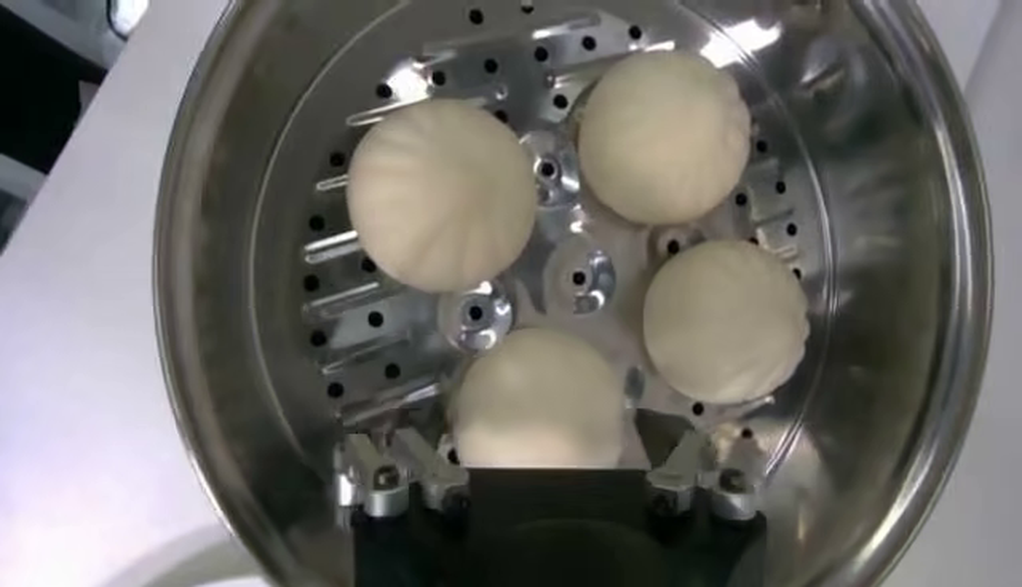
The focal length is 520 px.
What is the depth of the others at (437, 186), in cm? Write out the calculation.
Physical size ≈ 6.9 cm
Edge pixels: (406, 107), (476, 283)
Apparent size = √((476 − 406)² + (283 − 107)²) = 189 px
Distance = focal length × physical size / apparent size = 520 × 6.9 / 189 = 19.0 cm
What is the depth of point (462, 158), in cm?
18.3
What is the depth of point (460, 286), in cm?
19.9
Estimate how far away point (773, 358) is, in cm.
21.3
